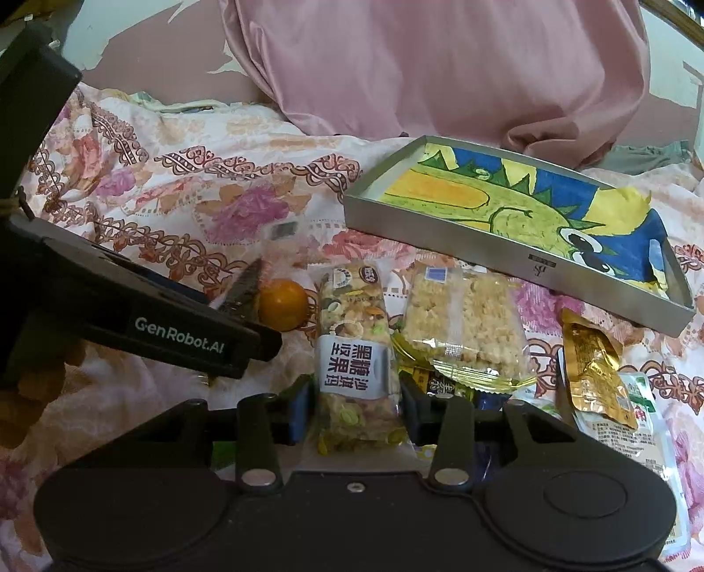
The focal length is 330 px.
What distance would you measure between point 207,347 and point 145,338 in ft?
0.082

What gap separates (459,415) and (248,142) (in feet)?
1.602

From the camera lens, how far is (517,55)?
41.3 cm

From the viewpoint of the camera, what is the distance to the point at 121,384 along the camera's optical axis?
0.509ft

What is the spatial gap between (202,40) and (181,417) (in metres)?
0.992

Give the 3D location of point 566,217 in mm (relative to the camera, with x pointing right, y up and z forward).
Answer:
(261, 106, 337)

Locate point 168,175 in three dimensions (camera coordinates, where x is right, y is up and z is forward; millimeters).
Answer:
(-271, 185, 394)

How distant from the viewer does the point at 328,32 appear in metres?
0.506

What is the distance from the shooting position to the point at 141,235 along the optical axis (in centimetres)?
28.5

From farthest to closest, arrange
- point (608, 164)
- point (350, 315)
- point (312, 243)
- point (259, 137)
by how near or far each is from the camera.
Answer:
point (608, 164) → point (259, 137) → point (312, 243) → point (350, 315)

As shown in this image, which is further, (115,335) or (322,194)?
(322,194)

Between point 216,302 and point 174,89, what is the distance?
91.2 cm

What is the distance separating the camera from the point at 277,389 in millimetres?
178

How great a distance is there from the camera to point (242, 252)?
264 millimetres

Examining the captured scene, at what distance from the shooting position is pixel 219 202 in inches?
12.42

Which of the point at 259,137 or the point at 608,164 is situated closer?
the point at 259,137

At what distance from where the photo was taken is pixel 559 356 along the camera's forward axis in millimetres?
201
